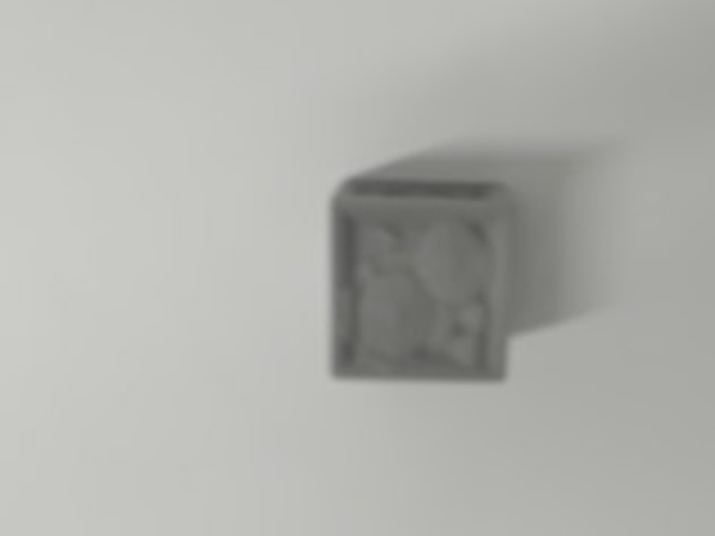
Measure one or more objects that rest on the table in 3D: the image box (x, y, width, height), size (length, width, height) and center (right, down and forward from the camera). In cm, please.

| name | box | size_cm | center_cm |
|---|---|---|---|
| gray cube block | [333, 176, 183, 204] | [5.5, 5.1, 5.1] | [2.0, 0.1, 36.1] |

